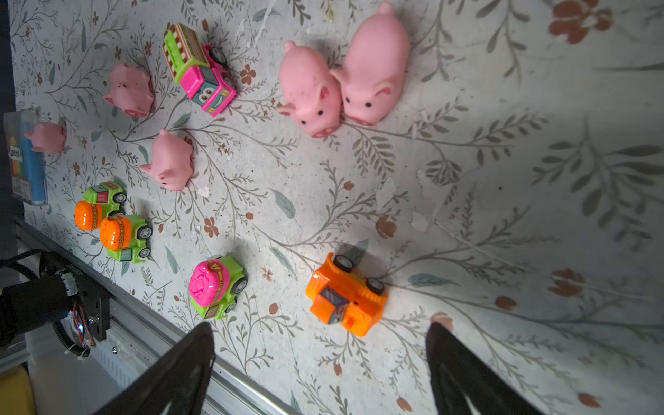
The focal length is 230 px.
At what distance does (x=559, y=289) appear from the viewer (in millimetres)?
105

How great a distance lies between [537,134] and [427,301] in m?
0.092

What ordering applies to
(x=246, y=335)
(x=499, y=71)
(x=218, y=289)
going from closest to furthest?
(x=499, y=71) → (x=218, y=289) → (x=246, y=335)

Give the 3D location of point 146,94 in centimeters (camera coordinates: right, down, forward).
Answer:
(-16.5, -9.6, 22.1)

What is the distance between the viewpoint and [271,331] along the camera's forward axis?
187mm

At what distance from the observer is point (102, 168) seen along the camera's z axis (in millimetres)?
293

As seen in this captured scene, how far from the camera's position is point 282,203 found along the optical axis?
6.72 inches

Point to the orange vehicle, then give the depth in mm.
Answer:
(346, 294), 127 mm

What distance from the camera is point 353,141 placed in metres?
0.142

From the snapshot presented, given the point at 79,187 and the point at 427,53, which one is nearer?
the point at 427,53

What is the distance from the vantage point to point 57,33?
0.315 metres

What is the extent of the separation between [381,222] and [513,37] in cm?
10.1

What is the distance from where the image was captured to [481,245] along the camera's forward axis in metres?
0.117

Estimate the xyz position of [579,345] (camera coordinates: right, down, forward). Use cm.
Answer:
(11.5, 5.9, 10.3)

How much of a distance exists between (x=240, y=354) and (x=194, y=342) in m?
0.154

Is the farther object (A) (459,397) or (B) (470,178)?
(B) (470,178)

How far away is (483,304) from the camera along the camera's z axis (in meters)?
0.118

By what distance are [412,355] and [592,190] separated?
114mm
